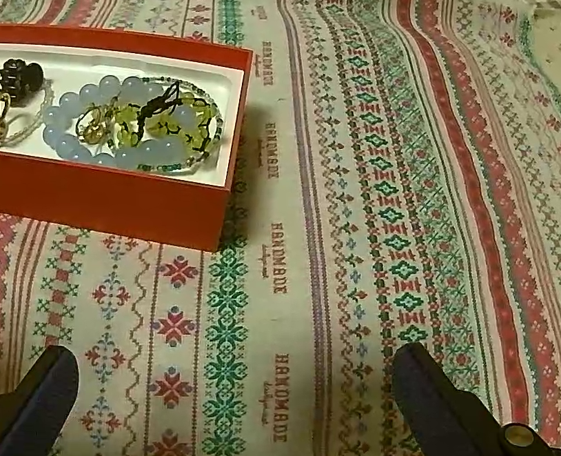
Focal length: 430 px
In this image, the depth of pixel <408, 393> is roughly 0.099 m.
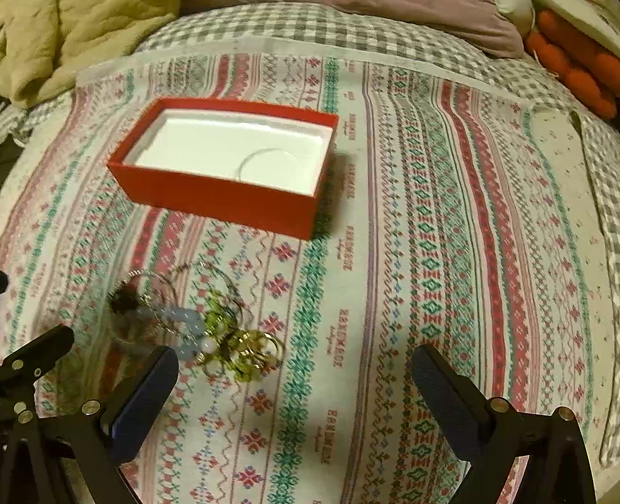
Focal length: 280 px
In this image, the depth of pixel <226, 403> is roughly 0.165 m.
